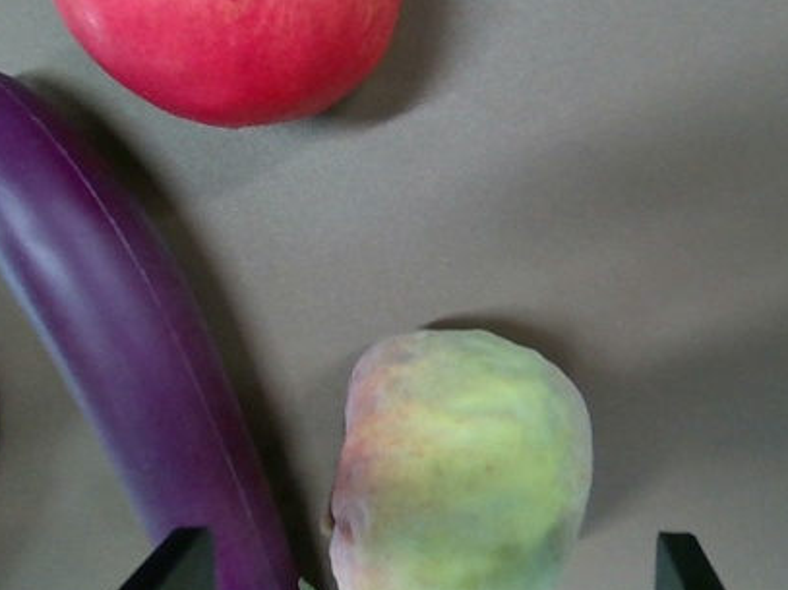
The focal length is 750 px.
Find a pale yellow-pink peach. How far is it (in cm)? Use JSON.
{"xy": [455, 482], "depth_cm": 16.8}
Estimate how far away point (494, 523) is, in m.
0.169
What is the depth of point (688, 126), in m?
0.202
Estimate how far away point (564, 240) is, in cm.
21.4
